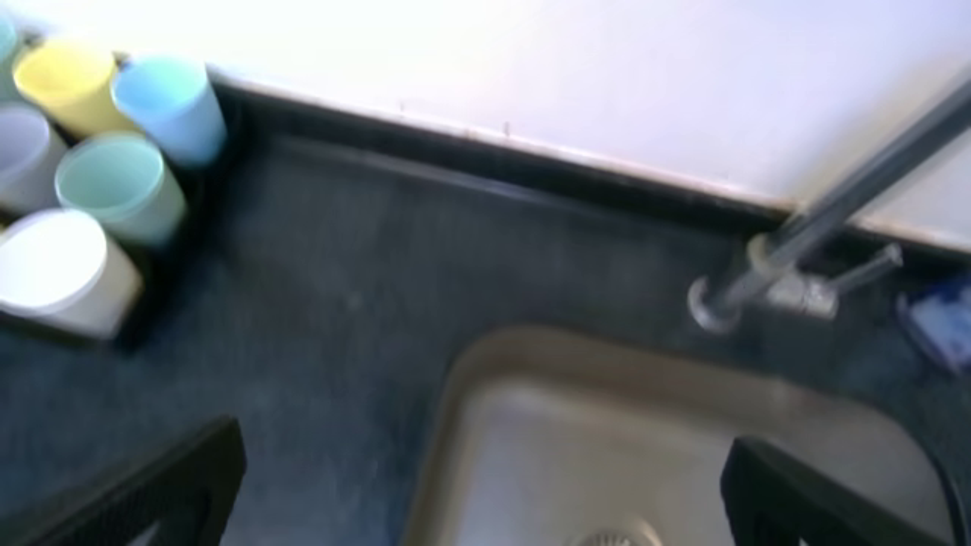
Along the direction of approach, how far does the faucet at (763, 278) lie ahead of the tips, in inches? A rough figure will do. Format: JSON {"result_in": 10}
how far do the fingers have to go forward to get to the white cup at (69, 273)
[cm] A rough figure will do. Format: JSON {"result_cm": 22}
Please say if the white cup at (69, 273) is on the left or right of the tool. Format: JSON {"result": "left"}
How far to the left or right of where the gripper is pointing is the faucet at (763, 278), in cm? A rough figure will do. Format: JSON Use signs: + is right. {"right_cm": 21}
